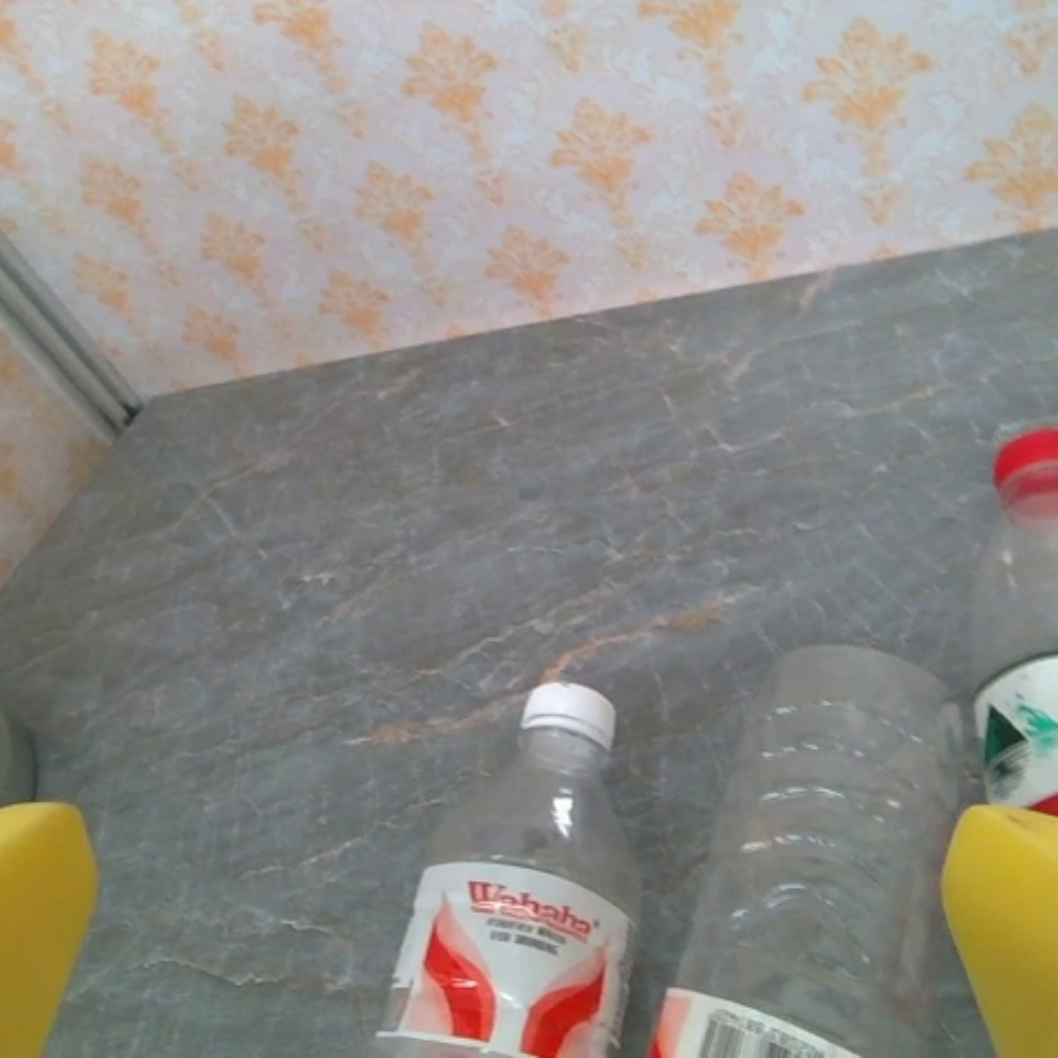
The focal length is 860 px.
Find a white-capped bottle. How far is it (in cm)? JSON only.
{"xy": [525, 871], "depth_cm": 24.1}
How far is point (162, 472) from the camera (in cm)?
63.6
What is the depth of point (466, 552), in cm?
44.4
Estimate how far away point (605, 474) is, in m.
0.444
